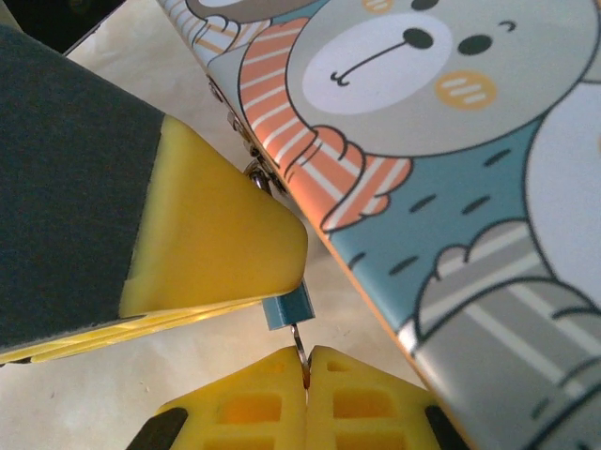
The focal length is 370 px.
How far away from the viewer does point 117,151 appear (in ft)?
0.201

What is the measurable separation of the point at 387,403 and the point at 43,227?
6.5 centimetres

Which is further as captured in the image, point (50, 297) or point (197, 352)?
point (197, 352)

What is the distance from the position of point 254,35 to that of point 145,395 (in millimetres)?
117

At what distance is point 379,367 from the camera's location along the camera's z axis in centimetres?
10.4

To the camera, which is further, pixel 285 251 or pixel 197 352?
pixel 197 352

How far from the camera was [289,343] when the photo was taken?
11.6 cm

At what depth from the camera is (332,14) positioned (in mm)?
64

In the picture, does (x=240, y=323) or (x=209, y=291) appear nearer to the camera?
(x=209, y=291)

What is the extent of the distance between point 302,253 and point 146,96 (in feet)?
0.552

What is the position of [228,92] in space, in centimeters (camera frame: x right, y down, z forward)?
(-1.3, -2.5, 6.6)

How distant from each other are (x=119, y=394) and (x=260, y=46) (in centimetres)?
12.2

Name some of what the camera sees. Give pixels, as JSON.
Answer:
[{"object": "case", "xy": [423, 141]}, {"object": "key", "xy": [299, 340]}]

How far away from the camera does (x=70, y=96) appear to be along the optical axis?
6.1 cm

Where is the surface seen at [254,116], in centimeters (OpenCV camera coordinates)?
(-0.8, -1.9, 6.2)

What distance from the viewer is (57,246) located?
5.5cm

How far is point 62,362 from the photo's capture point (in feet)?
0.466

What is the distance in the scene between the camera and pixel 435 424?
0.194 ft
